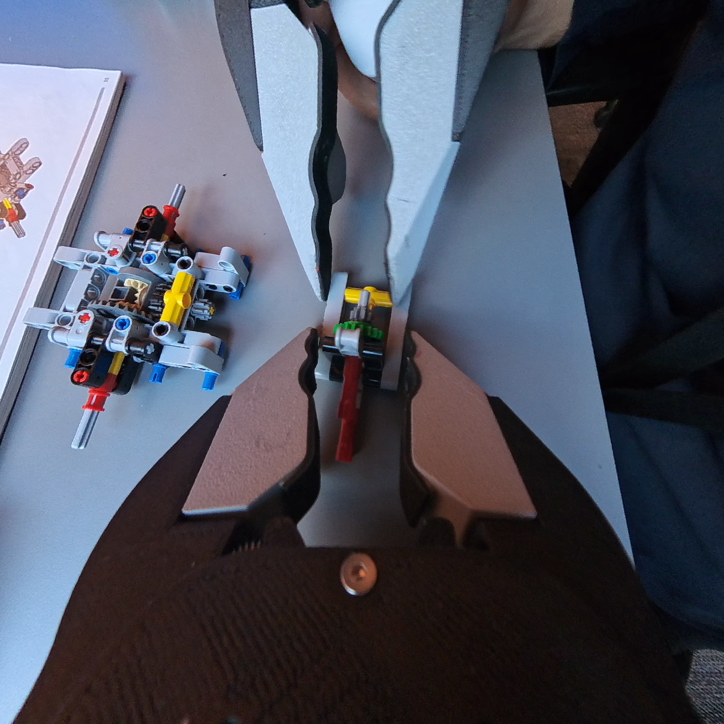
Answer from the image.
At what distance from the camera does the spot at (226,334) appear? (Unit: cm) Just the number. 15.4
10 cm: is the spot at (150,106) farther than that from the camera? Write 1 for yes and 0 for no. 1
What is the distance between the spot at (150,106) and the spot at (645,615), measured point to point? (Unit: cm) Just the number. 29.7
How much distance separates the camera from the spot at (238,527)? (Unit: cm) Just the number. 6.1
Estimate the distance from the camera to the spot at (546,245). (Unit: cm) Just the number. 16.8
How far away does the spot at (645,615) sit from the point where this was shot? (Unit: cm) Just the number. 4.9
Say the depth of the spot at (64,98). (Unit: cm) Just the number. 18.3
